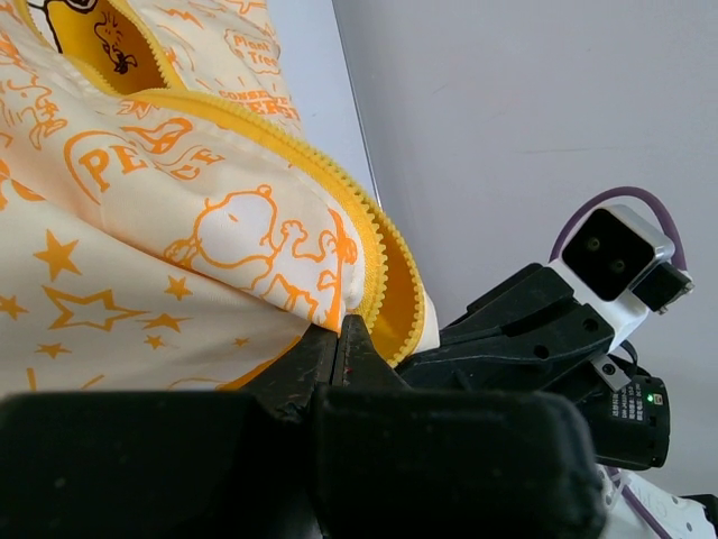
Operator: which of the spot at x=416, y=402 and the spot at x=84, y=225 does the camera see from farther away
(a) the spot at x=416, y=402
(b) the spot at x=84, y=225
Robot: b
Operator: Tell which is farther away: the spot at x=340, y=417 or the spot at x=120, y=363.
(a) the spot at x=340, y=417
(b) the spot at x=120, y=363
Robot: b
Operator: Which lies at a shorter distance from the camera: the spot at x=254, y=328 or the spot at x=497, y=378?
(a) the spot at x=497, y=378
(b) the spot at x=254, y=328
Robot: b
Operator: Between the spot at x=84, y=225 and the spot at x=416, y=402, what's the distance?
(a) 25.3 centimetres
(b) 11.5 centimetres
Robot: b
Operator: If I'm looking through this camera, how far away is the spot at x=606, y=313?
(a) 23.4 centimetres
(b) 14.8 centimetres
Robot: a
